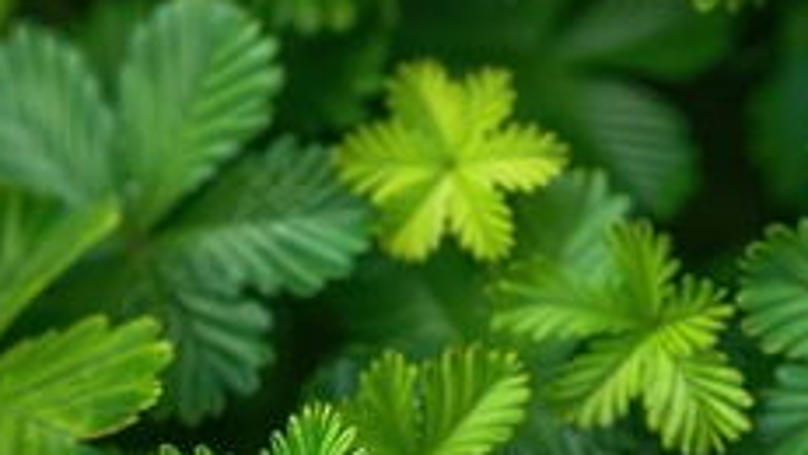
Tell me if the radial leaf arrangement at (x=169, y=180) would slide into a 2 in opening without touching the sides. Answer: nope
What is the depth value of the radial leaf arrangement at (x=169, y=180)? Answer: 55.3 cm
